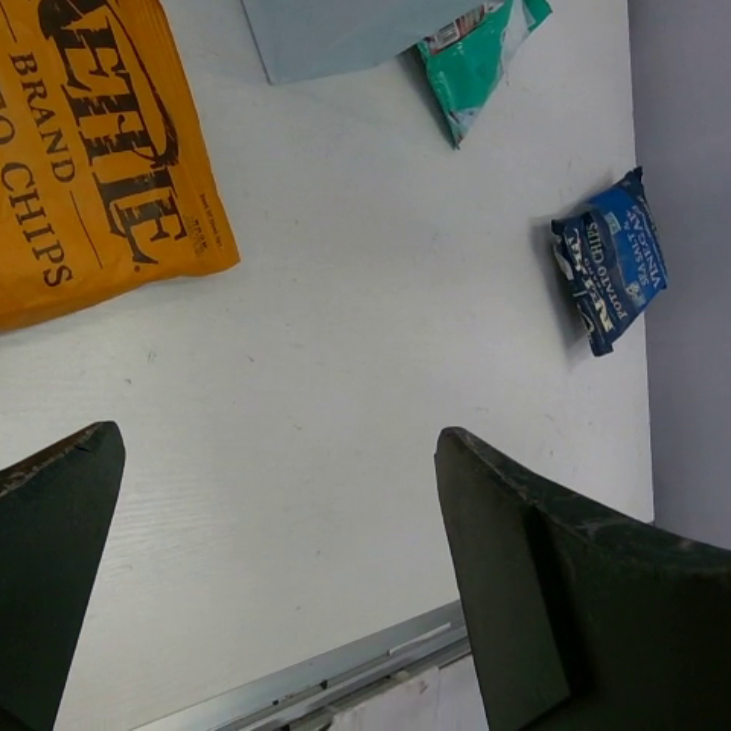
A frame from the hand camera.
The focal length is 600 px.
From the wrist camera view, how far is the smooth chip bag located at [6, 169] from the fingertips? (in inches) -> About 7.4 inches.
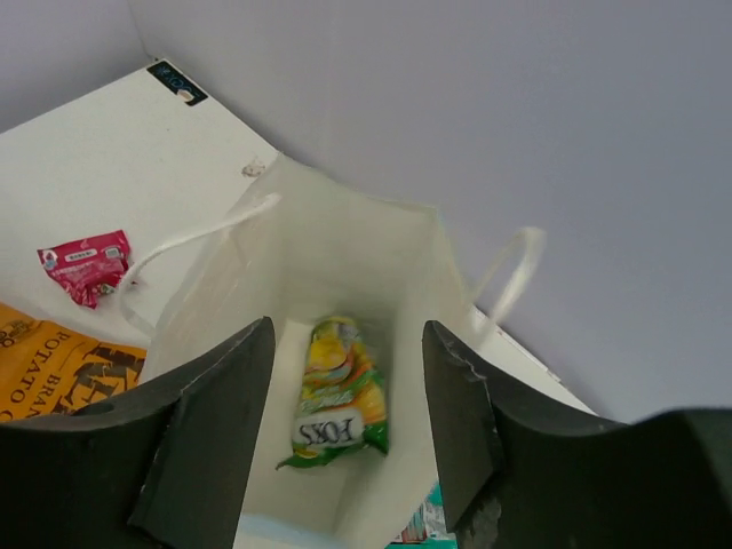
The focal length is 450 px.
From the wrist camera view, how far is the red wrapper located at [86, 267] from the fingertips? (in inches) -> About 17.4 inches.
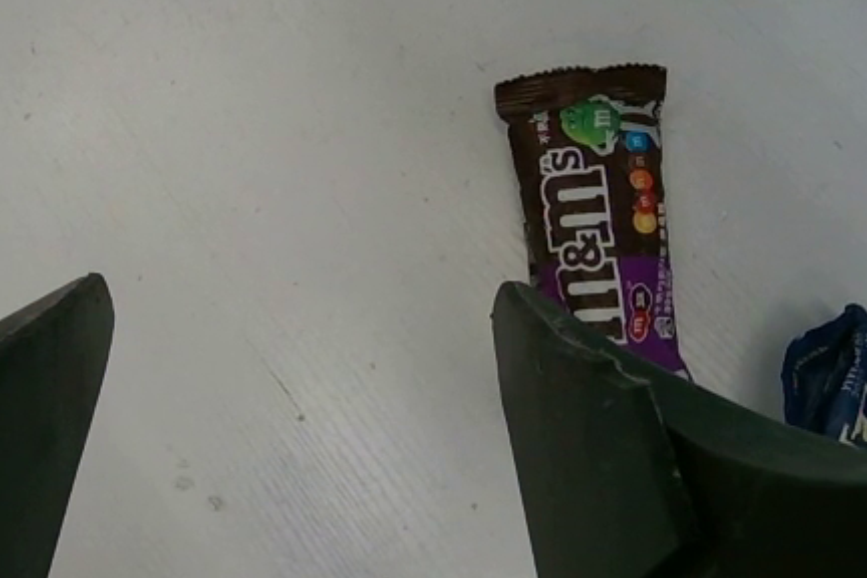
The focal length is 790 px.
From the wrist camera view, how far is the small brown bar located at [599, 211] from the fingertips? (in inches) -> About 6.4 inches.
